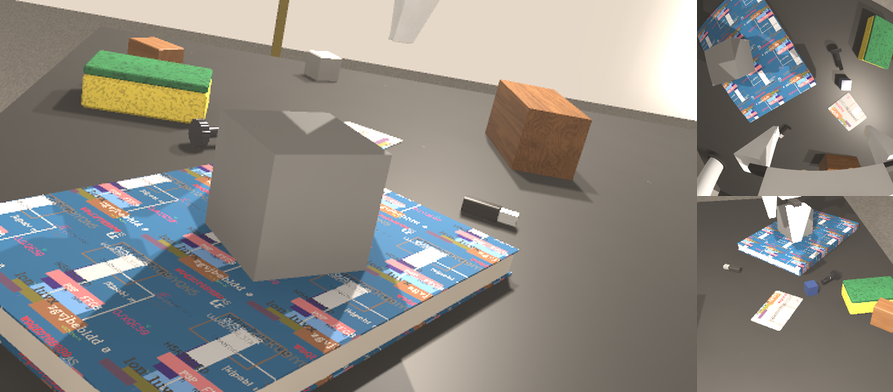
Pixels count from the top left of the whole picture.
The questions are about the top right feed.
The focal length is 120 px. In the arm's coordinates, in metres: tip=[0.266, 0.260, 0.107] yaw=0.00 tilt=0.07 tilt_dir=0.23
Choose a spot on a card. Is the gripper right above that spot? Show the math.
Card: at (848, 111)
Going straight down, the gripper lands at: (816, 96)
Error right in the picture ≈ 0.069 m
Error up in the picture ≈ -0.037 m
Picture right, in the arm's axes = (cos(yaw), sin(yaw)) = (cos(0.00), sin(0.00)) = (1.000, 0.000)
Picture up, in the arm's axes = (-sin(yaw), cos(yaw)) = (0.000, 1.000)
Move = error right × picture right + error up × picture up = 0.069 × (1.000, 0.000) + (-0.037) × (0.000, 1.000) = (0.069, -0.037) m
New position = tip + move = (0.266, 0.260) + (0.069, -0.037) = (0.335, 0.223) m
Distance to move = √(0.069² + (-0.037)²) = 0.078 m
Lined up (within 0.02 m)? 0.078 ≥ 0.02, so no
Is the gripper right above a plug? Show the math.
Plug: at (785, 131)
Going straight down, the gripper lands at: (816, 96)
Error right in the picture ≈ -0.067 m
Error up in the picture ≈ -0.076 m
Picture right, in the arm's axes = (cos(yaw), sin(yaw)) = (cos(0.00), sin(0.00)) = (1.000, 0.000)
Picture up, in the arm's axes = (-sin(yaw), cos(yaw)) = (0.000, 1.000)
Move = error right × picture right + error up × picture up = -0.067 × (1.000, 0.000) + (-0.076) × (0.000, 1.000) = (-0.067, -0.076) m
New position = tip + move = (0.266, 0.260) + (-0.067, -0.076) = (0.199, 0.184) m
Distance to move = √((-0.067)² + (-0.076)²) = 0.101 m
Lined up (within 0.02 m)? 0.101 ≥ 0.02, so no
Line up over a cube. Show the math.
Cube: at (845, 84)
Going straight down, the gripper lands at: (816, 96)
Error right in the picture ≈ 0.051 m
Error up in the picture ≈ 0.031 m
Picture right, in the arm's axes = (cos(yaw), sin(yaw)) = (cos(0.00), sin(0.00)) = (1.000, 0.000)
Picture up, in the arm's axes = (-sin(yaw), cos(yaw)) = (0.000, 1.000)
Move = error right × picture right + error up × picture up = 0.051 × (1.000, 0.000) + 0.031 × (0.000, 1.000) = (0.051, 0.031) m
New position = tip + move = (0.266, 0.260) + (0.051, 0.031) = (0.317, 0.291) m
Distance to move = √(0.051² + 0.031²) = 0.060 m
Lined up before moving (within 0.02 m)? 0.060 ≥ 0.02, so no
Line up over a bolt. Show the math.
Bolt: at (837, 57)
Going straight down, the gripper lands at: (816, 96)
Error right in the picture ≈ 0.037 m
Error up in the picture ≈ 0.077 m
Picture right, in the arm's axes = (cos(yaw), sin(yaw)) = (cos(0.00), sin(0.00)) = (1.000, 0.000)
Picture up, in the arm's axes = (-sin(yaw), cos(yaw)) = (0.000, 1.000)
Move = error right × picture right + error up × picture up = 0.037 × (1.000, 0.000) + 0.077 × (0.000, 1.000) = (0.037, 0.077) m
New position = tip + move = (0.266, 0.260) + (0.037, 0.077) = (0.303, 0.337) m
Distance to move = √(0.037² + 0.077²) = 0.085 m
Lined up before moving (within 0.02 m)? 0.085 ≥ 0.02, so no
